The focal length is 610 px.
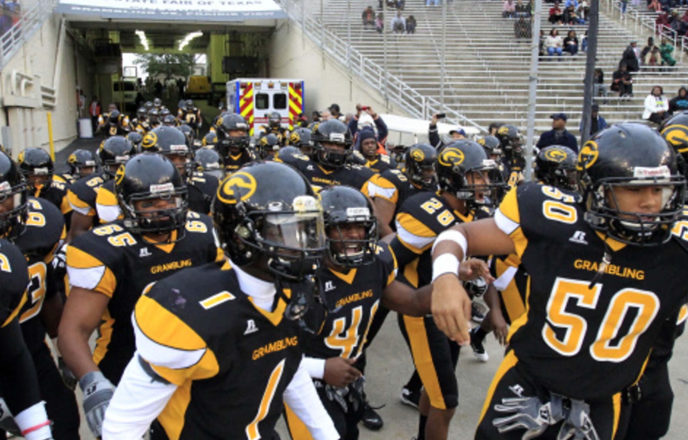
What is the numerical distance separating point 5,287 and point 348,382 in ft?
5.09

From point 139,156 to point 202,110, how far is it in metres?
33.7

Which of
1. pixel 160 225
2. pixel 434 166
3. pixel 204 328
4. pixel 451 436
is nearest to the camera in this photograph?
pixel 204 328

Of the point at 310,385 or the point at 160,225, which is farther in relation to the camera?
the point at 160,225

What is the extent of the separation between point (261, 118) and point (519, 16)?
33.8 ft

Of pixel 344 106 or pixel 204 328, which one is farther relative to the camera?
pixel 344 106

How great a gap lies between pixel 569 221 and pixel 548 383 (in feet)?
2.25

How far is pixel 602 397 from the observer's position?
2519 millimetres

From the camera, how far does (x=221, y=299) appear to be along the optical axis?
79.5 inches

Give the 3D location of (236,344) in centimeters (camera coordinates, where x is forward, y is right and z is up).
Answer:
(203, -36, -41)

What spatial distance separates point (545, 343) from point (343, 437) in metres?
1.29

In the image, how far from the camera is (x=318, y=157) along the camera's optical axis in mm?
6423

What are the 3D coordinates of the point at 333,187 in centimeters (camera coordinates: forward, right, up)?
(332, -6, 18)

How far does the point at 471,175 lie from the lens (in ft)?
13.3

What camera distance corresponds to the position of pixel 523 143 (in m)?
11.4

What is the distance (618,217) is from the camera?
2274mm

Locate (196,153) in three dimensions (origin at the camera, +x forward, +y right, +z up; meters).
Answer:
(7.94, -1.92, 0.87)

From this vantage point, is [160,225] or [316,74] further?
[316,74]

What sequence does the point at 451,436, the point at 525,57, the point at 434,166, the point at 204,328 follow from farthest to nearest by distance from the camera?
the point at 525,57, the point at 434,166, the point at 451,436, the point at 204,328

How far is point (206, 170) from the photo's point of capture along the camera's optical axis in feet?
24.5

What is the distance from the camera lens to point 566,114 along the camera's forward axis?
45.7 ft

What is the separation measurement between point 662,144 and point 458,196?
1.72 meters

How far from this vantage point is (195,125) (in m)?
17.5
